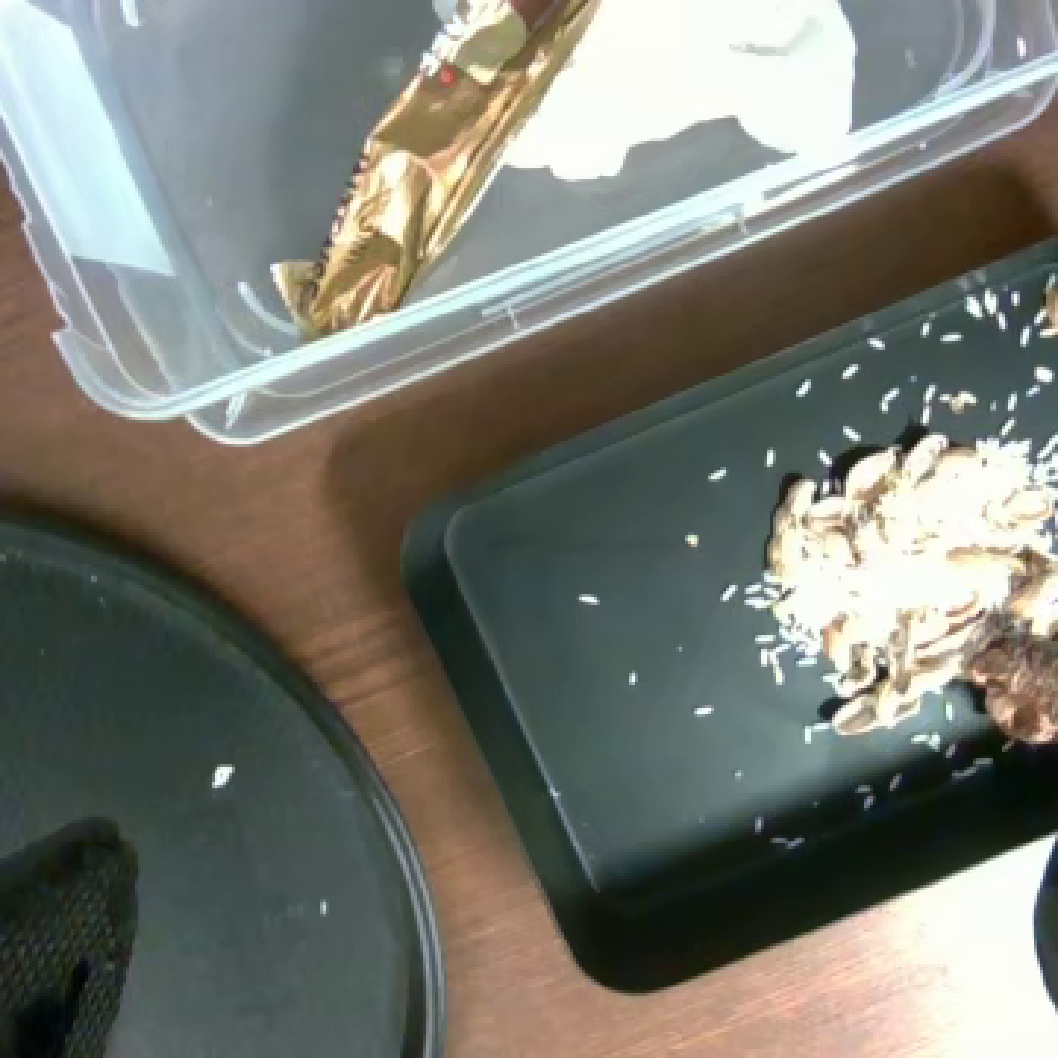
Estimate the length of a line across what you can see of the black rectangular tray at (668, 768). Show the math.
Physical size ≈ 18.9 cm
Edges: (772, 355), (981, 860)
Size in pixels = √((981 - 772)² + (860 - 355)²) = 547 px
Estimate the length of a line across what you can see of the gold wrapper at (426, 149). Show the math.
Physical size ≈ 3.7 cm
Edges: (384, 119), (484, 190)
Size in pixels = √((484 - 384)² + (190 - 119)²) = 123 px
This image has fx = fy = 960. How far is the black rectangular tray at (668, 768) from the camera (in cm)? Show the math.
Distance = focal length × physical size / size in pixels = 960 × 18.9 / 547 = 33.2 cm
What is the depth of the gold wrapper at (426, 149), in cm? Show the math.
Distance = focal length × physical size / size in pixels = 960 × 3.7 / 123 = 28.9 cm
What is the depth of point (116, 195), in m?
0.285
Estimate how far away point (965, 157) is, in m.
0.330
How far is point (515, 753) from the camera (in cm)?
34.7
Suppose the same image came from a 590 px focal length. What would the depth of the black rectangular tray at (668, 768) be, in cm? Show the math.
Distance = focal length × physical size / size in pixels = 590 × 18.9 / 547 = 20.4 cm
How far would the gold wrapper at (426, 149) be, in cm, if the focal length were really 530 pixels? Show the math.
Distance = focal length × physical size / size in pixels = 530 × 3.7 / 123 = 15.9 cm
